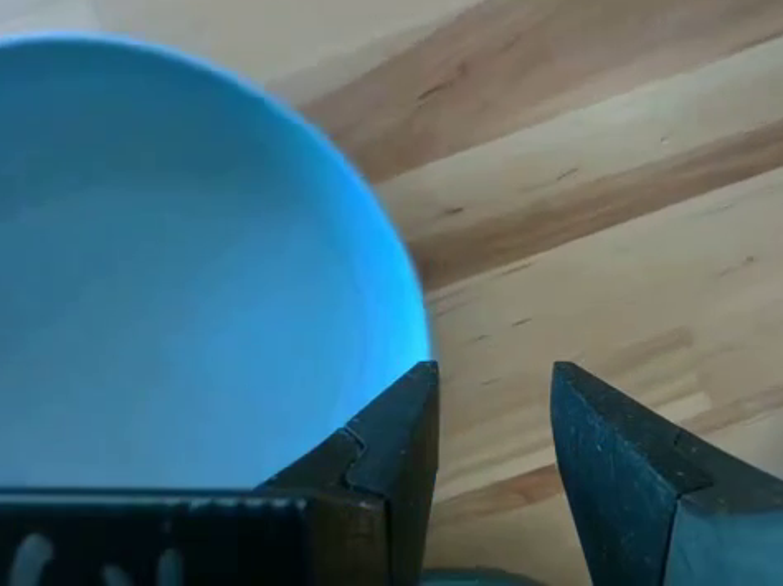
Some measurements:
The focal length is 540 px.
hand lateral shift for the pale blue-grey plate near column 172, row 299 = 11 cm left
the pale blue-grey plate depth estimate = 19 cm
